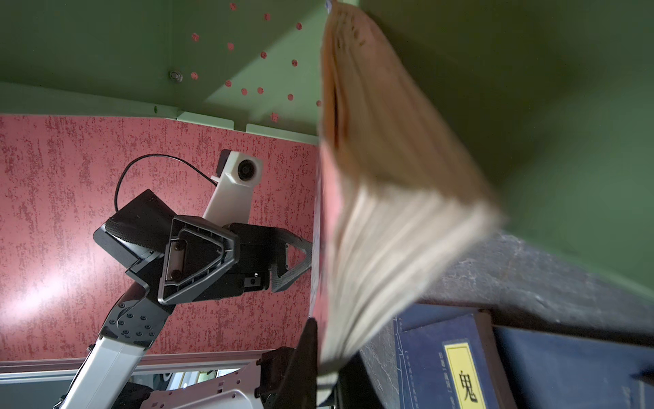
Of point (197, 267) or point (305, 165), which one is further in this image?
point (305, 165)

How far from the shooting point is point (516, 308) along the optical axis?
164 mm

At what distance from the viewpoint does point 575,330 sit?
0.435 ft

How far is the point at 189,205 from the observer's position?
602mm

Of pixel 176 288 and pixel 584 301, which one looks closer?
pixel 584 301

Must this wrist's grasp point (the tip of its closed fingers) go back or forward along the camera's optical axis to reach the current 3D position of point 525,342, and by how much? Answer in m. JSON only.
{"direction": "forward", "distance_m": 0.048}

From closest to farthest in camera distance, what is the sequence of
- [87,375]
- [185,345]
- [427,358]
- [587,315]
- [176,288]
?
[587,315]
[176,288]
[427,358]
[87,375]
[185,345]

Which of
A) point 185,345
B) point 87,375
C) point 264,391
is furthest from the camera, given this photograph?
point 185,345

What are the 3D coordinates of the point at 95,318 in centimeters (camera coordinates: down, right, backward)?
(29.5, -61.0, -61.3)

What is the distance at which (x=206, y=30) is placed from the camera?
212mm

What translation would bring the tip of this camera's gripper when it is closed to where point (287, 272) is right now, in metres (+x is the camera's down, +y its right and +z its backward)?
(0.020, -0.038, -0.146)

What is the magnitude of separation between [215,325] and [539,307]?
775 mm

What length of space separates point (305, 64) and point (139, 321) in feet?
1.084

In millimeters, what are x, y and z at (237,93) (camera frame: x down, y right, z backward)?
(-101, -87, -231)

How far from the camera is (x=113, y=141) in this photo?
0.530 metres

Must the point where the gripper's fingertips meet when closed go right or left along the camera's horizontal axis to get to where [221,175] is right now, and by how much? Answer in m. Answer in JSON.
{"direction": "left", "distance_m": 0.110}

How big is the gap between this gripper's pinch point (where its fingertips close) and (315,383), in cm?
3.2

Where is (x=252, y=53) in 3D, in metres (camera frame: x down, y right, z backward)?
(-0.134, -0.069, -0.225)

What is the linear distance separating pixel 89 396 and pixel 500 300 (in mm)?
483

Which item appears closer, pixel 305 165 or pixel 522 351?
pixel 522 351

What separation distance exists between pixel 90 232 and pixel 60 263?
0.104 metres

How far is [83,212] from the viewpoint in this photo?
1.805ft

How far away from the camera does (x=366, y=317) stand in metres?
0.079

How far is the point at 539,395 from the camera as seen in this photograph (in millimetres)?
134

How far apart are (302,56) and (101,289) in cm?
75.7

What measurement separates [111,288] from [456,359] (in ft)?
2.611

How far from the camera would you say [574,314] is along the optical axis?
0.134 m
